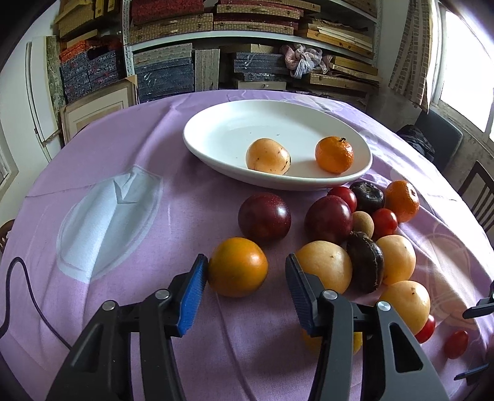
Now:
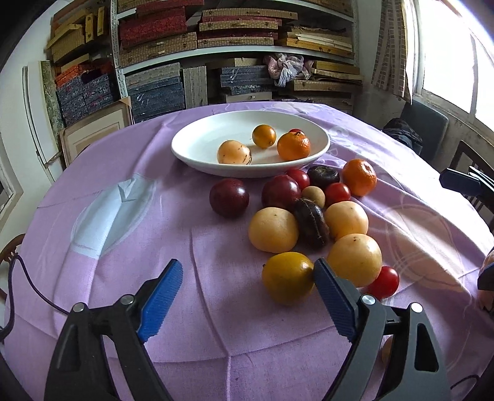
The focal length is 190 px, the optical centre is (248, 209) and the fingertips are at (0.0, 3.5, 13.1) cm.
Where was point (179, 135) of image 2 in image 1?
[192, 123]
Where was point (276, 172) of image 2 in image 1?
[319, 187]
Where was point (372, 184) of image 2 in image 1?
[415, 212]
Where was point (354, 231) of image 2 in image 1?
[406, 275]
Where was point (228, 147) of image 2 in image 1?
[264, 148]
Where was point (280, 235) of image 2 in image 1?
[336, 284]
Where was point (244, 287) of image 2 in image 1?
[284, 341]
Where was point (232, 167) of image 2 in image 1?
[268, 176]
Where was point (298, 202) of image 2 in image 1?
[356, 238]
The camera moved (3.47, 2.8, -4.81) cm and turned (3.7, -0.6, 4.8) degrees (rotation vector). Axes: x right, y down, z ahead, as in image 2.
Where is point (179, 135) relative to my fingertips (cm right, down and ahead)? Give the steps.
In image 1: (192, 123)
Lens distortion: too large to triangulate
Depth by eye ≈ 29.5 cm
Right of the camera ≈ -11.9 cm
Down from the camera ≈ -12.8 cm
Offset = (right, down, depth) − fingertips = (-11.9, -12.8, 29.5) − (0.0, 3.5, 13.1) = (-11.9, -16.3, 16.4) cm
If I closed now, would that point be between the fingertips? no
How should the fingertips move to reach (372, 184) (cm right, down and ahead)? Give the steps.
In image 1: (415, 212)
Lens distortion: too large to triangulate
Depth by eye ≈ 19.6 cm
Right of the camera ≈ 15.2 cm
Down from the camera ≈ -3.1 cm
Offset = (right, down, depth) − fingertips = (15.2, -3.1, 19.6) − (0.0, 3.5, 13.1) = (15.2, -6.6, 6.5) cm
If I closed now, would that point be between the fingertips? no
